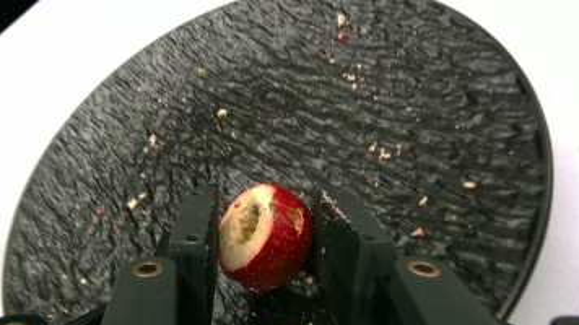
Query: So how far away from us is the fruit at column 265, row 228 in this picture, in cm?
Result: ~8.7 centimetres
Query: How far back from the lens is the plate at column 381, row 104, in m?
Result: ~0.133 metres
